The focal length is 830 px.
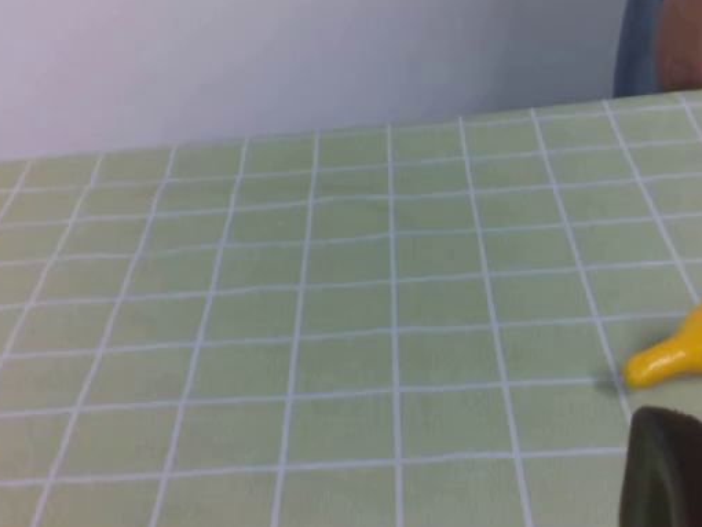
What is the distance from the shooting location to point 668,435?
0.324 feet

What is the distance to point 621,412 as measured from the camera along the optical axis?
362 mm

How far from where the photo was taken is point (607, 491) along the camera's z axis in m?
0.33

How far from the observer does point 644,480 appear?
3.73 inches

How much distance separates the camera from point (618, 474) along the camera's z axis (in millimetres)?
339

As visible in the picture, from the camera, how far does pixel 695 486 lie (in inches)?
3.37
